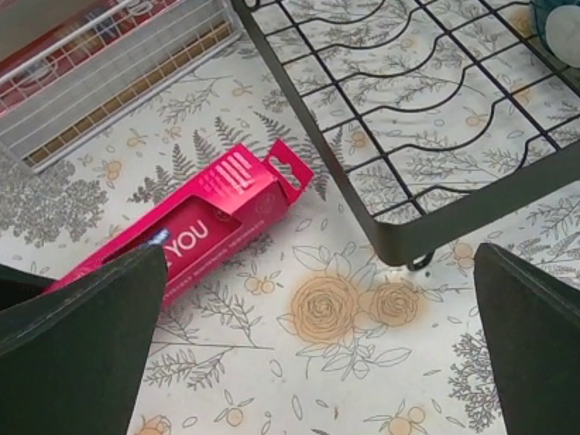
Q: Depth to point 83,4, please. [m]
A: 0.482 metres
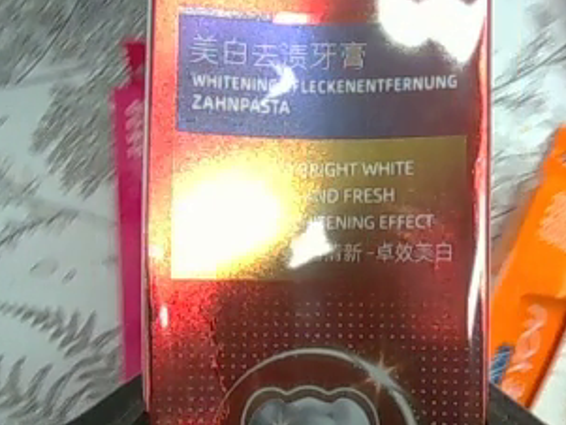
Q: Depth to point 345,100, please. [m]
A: 0.117 metres
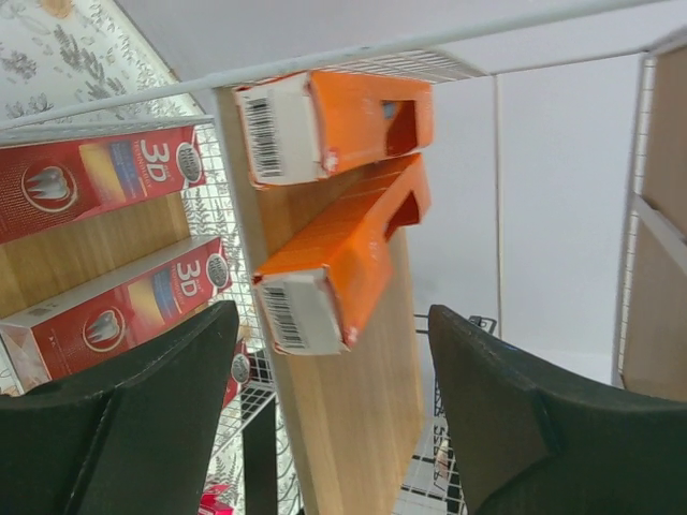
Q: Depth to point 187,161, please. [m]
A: 0.384 metres
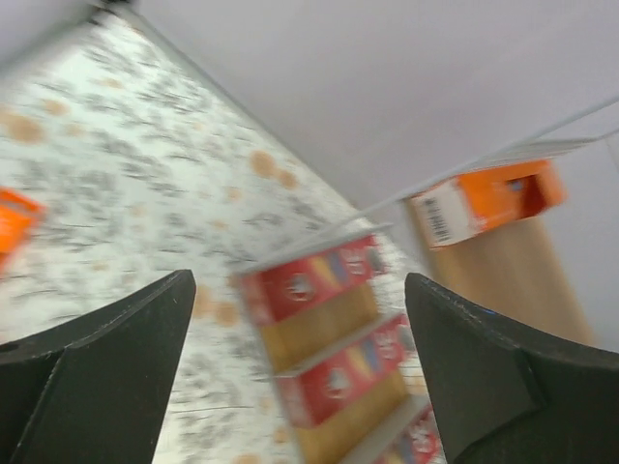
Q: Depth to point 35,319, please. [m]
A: 0.311 metres
